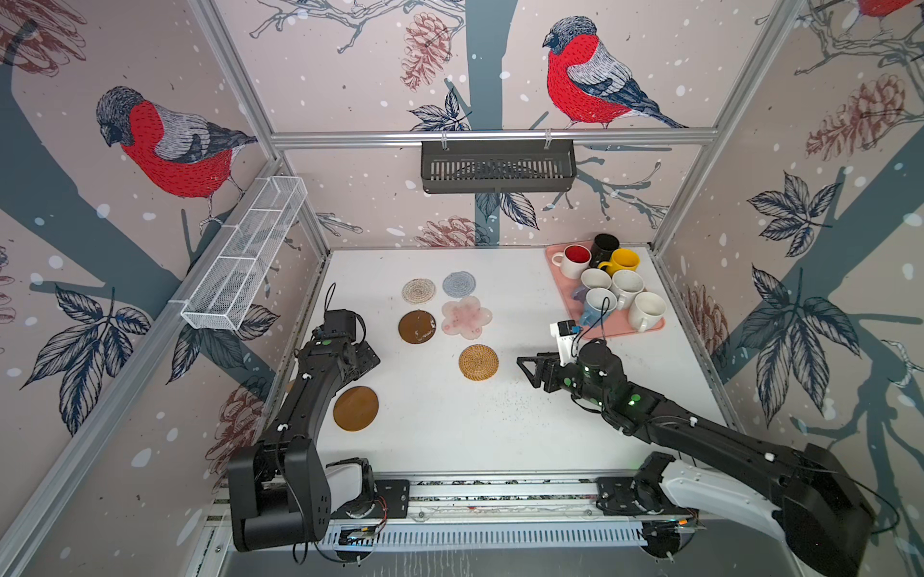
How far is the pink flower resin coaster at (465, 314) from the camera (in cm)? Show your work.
Physical span ≈ 14.8 cm
Edges: (441, 308), (489, 320)
Span in the image = √((489 − 441)² + (320 − 308)²) = 49 px
Focal length ≈ 350 px
Depth = focal length × physical span ÷ span in the image = 350 × 14.8 ÷ 49 = 105.7 cm
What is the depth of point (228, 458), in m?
0.80
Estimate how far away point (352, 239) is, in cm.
124.5
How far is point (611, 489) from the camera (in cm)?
74.9
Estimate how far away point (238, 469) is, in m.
0.40
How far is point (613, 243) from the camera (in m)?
1.11
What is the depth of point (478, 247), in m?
1.28
